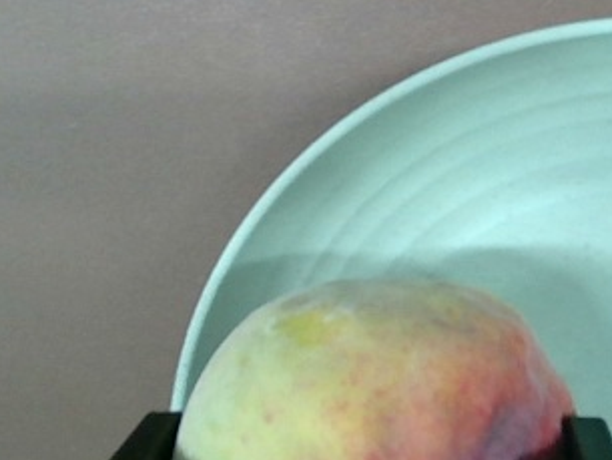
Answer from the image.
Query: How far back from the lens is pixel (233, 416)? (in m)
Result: 0.136m
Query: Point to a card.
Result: Card not found
